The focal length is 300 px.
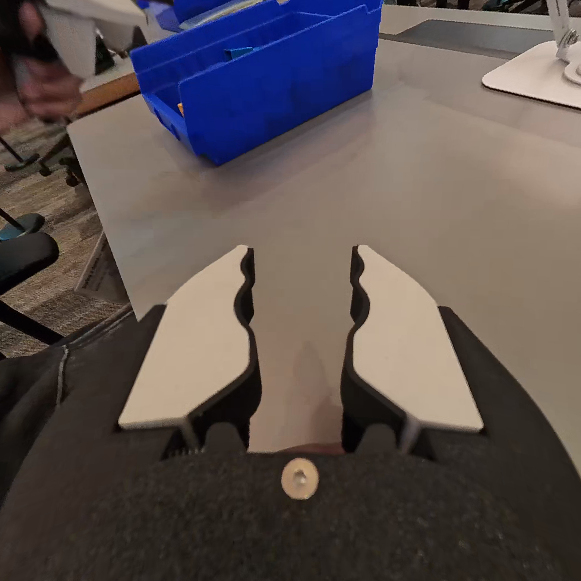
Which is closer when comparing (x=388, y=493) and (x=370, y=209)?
(x=388, y=493)

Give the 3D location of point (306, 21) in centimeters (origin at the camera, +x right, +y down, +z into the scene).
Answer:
(2.7, -44.2, 46.0)

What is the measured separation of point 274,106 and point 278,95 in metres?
0.013

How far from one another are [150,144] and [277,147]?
21.8 centimetres

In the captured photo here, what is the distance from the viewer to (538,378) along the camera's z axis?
16.9 centimetres

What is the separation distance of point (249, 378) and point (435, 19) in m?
0.784

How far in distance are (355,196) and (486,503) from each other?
0.916ft

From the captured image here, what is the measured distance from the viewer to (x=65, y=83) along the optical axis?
0.807 feet

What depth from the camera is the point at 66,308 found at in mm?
1347

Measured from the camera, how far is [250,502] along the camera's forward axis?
0.049 meters

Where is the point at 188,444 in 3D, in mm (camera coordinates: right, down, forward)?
(-21, 32, 67)

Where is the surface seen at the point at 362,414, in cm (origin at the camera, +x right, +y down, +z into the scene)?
(1.8, 3.0, 7.4)

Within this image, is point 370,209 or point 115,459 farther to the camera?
point 370,209

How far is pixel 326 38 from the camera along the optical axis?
0.332 metres

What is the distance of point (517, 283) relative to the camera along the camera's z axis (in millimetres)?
204

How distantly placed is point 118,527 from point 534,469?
0.069 meters

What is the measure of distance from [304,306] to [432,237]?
4.84 inches

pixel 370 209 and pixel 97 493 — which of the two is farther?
pixel 370 209

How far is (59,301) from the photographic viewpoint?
1.380m

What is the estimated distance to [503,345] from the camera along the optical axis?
183 mm

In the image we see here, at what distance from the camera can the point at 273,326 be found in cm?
22.7
